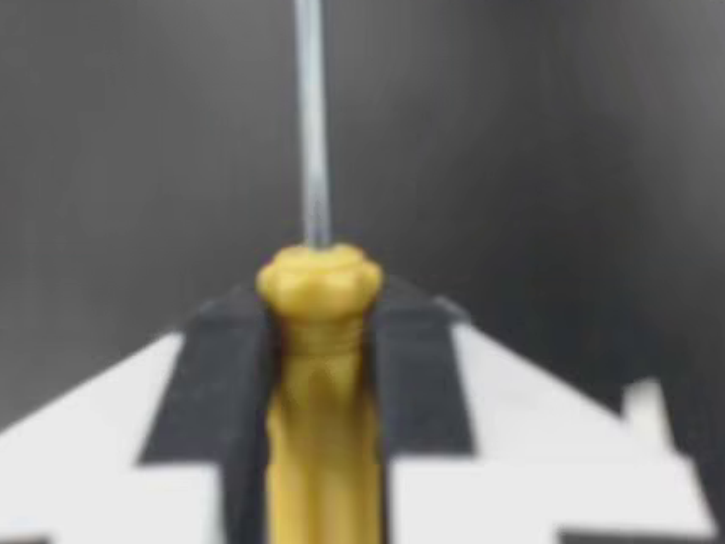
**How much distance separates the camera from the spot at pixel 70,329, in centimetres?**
35.5 centimetres

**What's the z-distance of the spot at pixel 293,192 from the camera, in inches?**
14.4 inches

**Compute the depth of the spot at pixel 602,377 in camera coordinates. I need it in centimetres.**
30.0 centimetres

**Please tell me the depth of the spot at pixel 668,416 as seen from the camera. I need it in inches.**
11.4 inches

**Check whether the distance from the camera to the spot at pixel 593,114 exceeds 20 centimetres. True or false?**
True

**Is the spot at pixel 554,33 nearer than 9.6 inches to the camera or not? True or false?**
False

